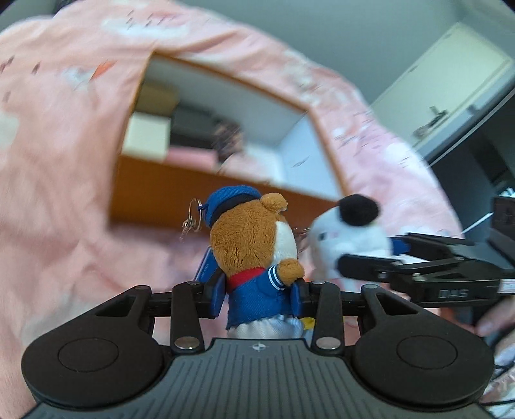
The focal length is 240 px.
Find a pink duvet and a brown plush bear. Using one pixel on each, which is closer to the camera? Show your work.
Pink duvet: at (63, 147), depth ≈ 18.9 cm
Brown plush bear: at (253, 240), depth ≈ 13.2 cm
Comparison: 13.2 < 18.9
Answer: brown plush bear
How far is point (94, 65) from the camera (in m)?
0.255
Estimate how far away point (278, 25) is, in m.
1.391
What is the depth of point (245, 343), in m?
0.061
